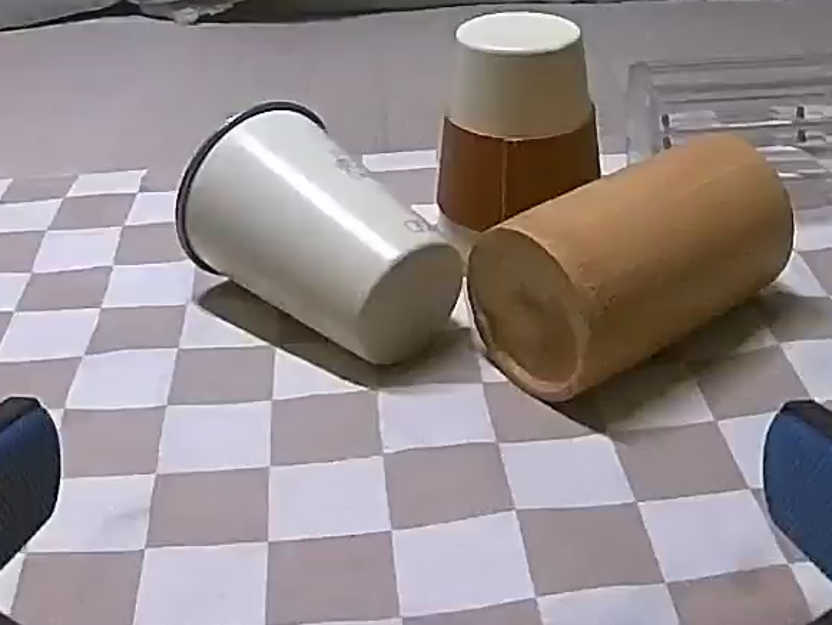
### Moving the white paper cup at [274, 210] toward the checkered cloth at [282, 519]: up or down, as seen in the picture?
Down

### Is the white paper cup less than 5 cm in width? Reply YES or NO.
NO

### Would the checkered cloth at [282, 519] have to shift to the right or to the left to be centred horizontally in the shot?
Right

